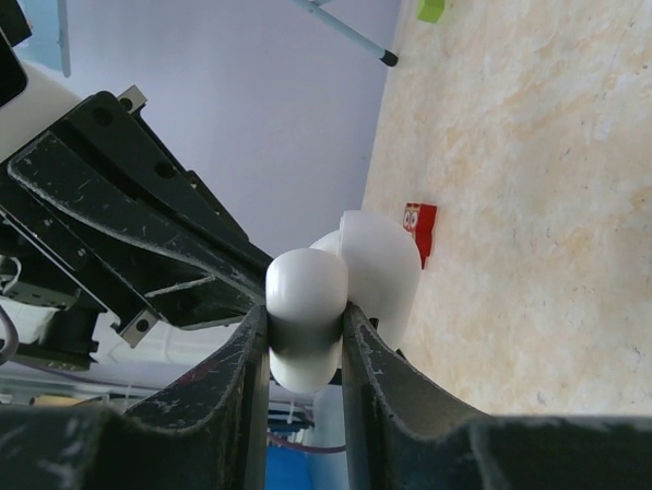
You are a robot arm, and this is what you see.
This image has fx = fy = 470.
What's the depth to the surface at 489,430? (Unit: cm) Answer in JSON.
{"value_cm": 3.6}
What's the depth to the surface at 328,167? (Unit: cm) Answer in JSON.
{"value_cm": 85.3}
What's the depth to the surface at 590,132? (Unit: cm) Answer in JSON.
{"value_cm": 28.7}
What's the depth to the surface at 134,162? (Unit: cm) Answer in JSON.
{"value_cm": 19.3}
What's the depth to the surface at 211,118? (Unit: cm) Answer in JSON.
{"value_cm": 80.4}
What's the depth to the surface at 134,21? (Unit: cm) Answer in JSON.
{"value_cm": 75.3}
